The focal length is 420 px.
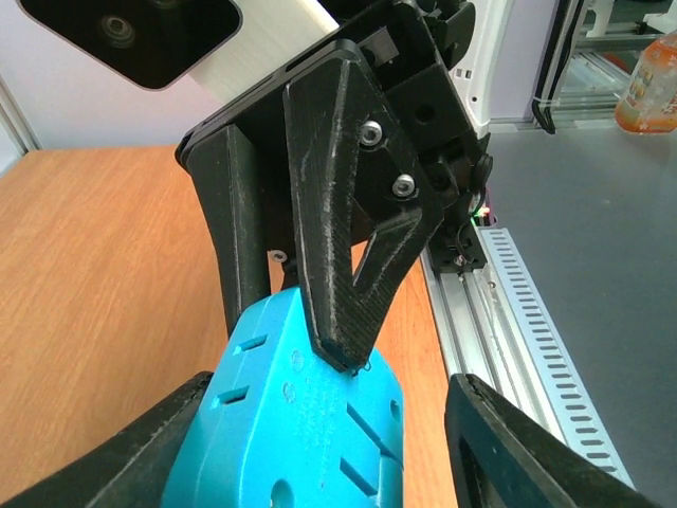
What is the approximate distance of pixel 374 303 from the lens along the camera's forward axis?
10.4 centimetres

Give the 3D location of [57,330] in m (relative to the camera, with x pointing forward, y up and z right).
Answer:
(0.479, -0.093, -0.324)

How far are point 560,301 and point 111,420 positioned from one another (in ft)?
1.642

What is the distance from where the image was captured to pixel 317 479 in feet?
0.241

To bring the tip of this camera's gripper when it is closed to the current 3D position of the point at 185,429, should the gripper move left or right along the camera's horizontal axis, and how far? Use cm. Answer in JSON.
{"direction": "left", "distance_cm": 2.6}

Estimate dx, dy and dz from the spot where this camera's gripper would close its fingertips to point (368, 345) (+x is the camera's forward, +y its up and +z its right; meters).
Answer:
(0.000, 0.012, 0.007)

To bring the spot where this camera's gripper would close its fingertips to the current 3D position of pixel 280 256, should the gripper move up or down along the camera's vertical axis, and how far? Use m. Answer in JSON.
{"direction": "up", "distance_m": 0.032}

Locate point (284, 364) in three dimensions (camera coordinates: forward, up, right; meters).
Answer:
(0.078, -0.021, -0.010)

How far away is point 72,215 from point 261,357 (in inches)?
27.26

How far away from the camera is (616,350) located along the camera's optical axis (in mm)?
434

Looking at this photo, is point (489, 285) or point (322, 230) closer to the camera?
point (322, 230)

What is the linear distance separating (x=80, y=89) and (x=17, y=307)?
442 mm

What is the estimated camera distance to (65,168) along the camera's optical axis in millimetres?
744

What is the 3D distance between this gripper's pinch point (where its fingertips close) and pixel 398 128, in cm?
8.0

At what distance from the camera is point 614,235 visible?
0.563 m

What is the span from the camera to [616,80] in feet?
3.082

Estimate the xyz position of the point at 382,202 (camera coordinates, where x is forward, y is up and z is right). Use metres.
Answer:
(0.132, 0.015, 0.015)

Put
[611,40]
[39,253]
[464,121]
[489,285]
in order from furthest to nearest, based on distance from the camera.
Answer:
[611,40], [39,253], [489,285], [464,121]

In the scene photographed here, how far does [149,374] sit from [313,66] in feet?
1.354

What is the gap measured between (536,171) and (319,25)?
647 millimetres

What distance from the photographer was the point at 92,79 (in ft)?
2.410

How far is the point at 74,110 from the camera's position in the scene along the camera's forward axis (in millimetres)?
773

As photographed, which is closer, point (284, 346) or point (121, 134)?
point (284, 346)

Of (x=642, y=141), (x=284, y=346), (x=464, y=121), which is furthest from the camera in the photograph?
(x=642, y=141)

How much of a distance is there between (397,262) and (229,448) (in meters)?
0.070

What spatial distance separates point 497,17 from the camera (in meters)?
0.398

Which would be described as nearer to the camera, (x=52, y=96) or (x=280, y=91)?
(x=280, y=91)
